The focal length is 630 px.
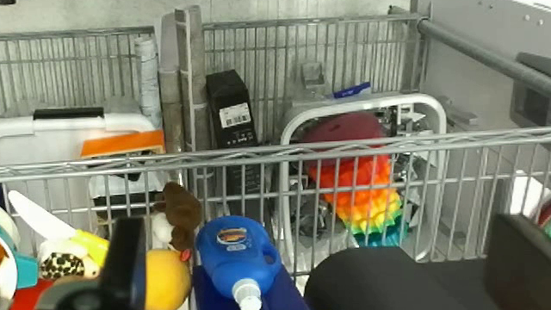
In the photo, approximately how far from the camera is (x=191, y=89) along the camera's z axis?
1.138 m

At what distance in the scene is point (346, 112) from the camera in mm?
1153

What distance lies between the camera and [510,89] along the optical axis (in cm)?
101.9

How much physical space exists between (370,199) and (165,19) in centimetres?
47.7

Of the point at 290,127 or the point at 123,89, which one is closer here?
the point at 290,127

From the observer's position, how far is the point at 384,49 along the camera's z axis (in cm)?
132.8

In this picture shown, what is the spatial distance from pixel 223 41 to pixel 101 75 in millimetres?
246

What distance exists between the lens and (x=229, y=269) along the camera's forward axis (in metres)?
0.586

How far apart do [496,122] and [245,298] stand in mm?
655

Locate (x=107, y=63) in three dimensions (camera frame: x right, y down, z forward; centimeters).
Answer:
(-32.4, -17.7, 119.2)

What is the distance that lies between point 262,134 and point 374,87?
256 mm

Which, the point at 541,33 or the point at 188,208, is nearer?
the point at 188,208

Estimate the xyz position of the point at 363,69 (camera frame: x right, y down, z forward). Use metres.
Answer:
(0.177, -0.175, 1.330)

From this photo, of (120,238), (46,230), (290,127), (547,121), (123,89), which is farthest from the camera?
(123,89)

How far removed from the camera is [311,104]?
1.167 meters

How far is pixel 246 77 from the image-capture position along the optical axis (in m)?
1.259

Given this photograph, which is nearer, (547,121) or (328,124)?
(547,121)

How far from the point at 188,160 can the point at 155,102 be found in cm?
53.7

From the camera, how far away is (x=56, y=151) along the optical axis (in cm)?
100.1

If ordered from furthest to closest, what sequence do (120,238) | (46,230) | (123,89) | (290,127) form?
(123,89)
(290,127)
(46,230)
(120,238)

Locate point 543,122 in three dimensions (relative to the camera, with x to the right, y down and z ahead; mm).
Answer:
(371, -44, 932)

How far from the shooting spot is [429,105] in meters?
1.171

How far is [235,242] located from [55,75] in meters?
0.739
